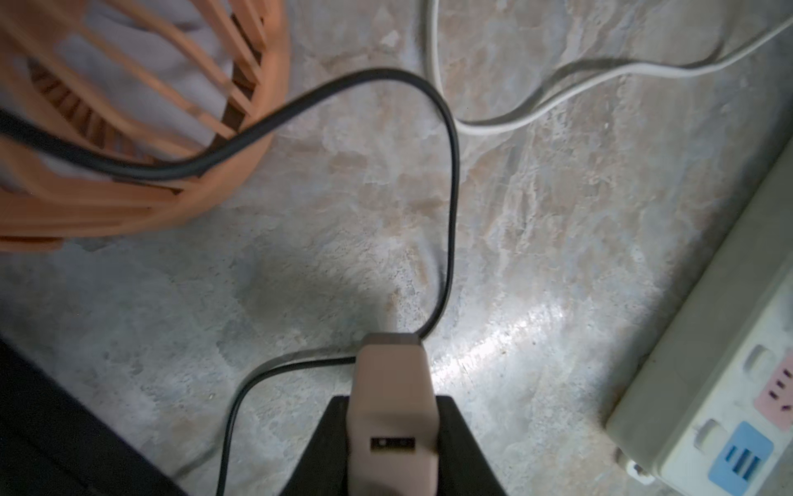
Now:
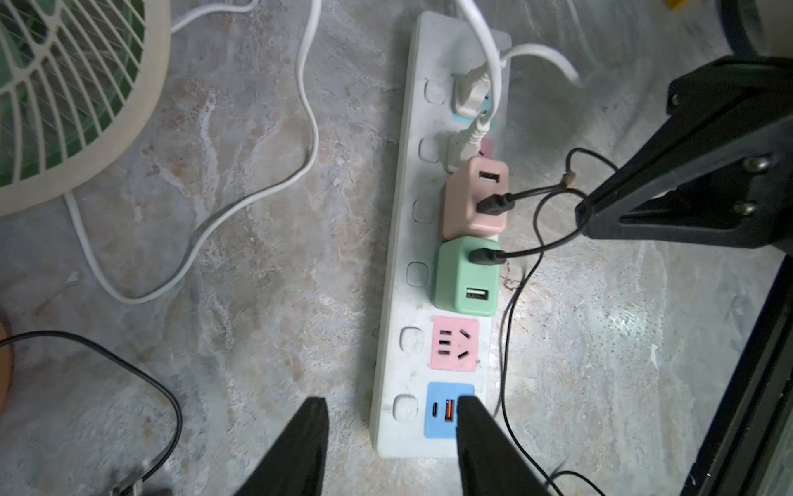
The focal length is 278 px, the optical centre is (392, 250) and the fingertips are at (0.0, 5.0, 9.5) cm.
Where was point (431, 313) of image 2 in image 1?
[789, 345]
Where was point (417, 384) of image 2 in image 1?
[732, 416]
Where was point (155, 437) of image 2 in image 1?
[395, 316]
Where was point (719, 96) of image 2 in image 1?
out of view
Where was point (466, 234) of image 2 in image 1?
out of view
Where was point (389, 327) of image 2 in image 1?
[744, 337]
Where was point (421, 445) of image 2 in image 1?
[700, 486]
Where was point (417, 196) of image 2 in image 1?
out of view
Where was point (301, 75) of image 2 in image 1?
out of view
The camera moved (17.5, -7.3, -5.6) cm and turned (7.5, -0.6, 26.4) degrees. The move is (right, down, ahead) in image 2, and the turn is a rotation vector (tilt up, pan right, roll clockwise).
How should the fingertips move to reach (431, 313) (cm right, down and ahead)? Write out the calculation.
Same point in image 1: (789, 345)
Lens distortion: small
Corrected for the turn = (789, 345) rotated by (-7.5, 0.6, -26.4) degrees = (811, 191)
Shift in x = 811 − 431 = 380 px
Pixels from centre = 811 − 392 = 419 px
Depth = (focal length × move right − pixels from centre × move ahead) / shift = (278 × 17.5 − 419 × (-5.6)) / 380 = (4865 − (-2346.4)) / 380 = 7211.4 / 380 = 19.0 cm
Right of the camera ≈ 2.7 cm
Down from the camera ≈ 4.1 cm
From the fingertips = (right, down, depth) − fingertips = (2.7, 4.1, 19.0) − (0.0, 5.0, 9.5) = (2.7, -0.9, 9.5) cm
If I closed now, would that point be between the fingertips? no
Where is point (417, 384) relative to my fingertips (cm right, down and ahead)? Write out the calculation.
Same point in image 1: (732, 416)
Lens distortion: small
Corrected for the turn = (732, 416) rotated by (-7.5, 0.6, -26.4) degrees = (806, 283)
Shift in x = 806 − 417 = 389 px
Pixels from centre = 806 − 392 = 414 px
Depth = (focal length × move right − pixels from centre × move ahead) / shift = (278 × 17.5 − 414 × (-5.6)) / 389 = (4865 − (-2318.4)) / 389 = 7183.4 / 389 = 18.5 cm
Right of the camera ≈ 1.7 cm
Down from the camera ≈ 8.4 cm
From the fingertips = (right, down, depth) − fingertips = (1.7, 8.4, 18.5) − (0.0, 5.0, 9.5) = (1.7, 3.4, 9.0) cm
If I closed now, would that point be between the fingertips? no
